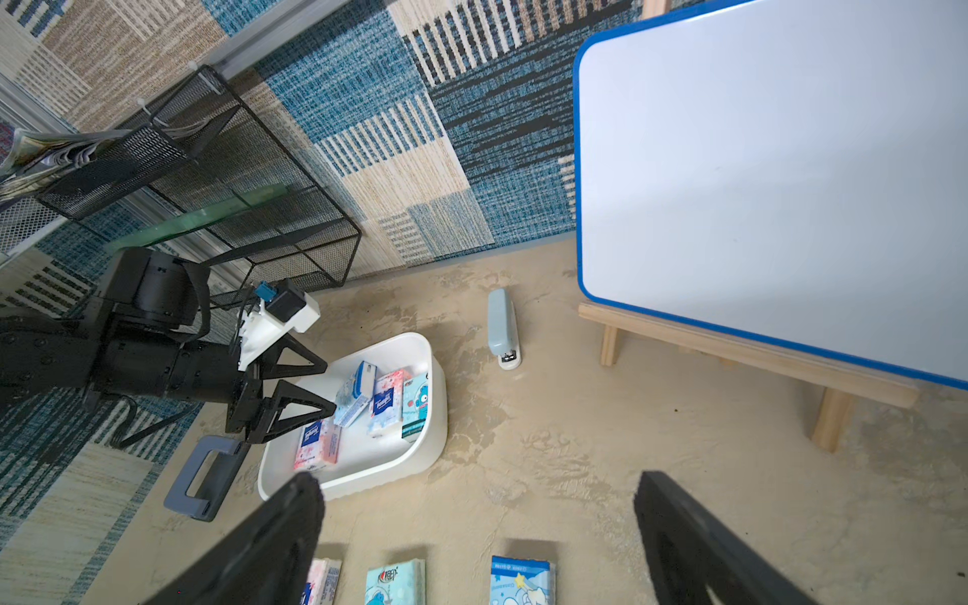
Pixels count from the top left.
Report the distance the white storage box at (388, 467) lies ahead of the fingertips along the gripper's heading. 185 millimetres
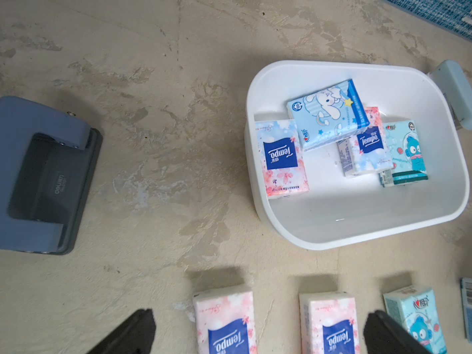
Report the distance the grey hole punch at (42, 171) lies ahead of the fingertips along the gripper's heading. 108 millimetres
